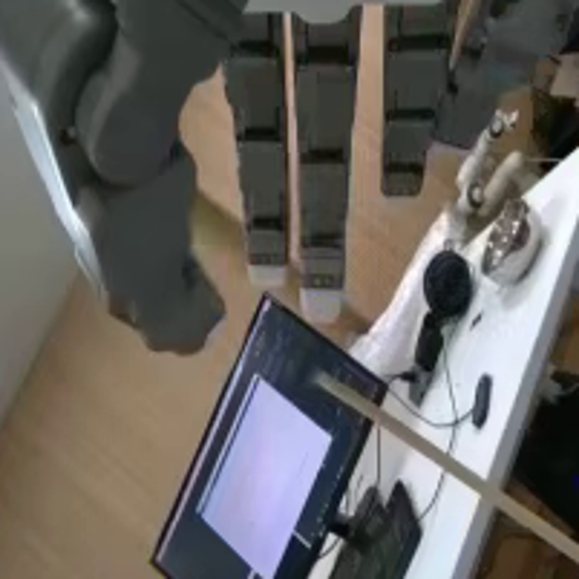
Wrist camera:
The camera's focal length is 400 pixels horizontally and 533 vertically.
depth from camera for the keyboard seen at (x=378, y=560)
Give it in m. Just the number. 0.68
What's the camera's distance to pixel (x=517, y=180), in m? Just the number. 2.31
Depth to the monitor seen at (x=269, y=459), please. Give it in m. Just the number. 0.87
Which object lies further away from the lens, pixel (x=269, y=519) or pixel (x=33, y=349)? pixel (x=33, y=349)
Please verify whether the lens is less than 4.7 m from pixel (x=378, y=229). yes
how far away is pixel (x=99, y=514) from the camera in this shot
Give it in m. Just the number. 2.50
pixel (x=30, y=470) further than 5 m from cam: no
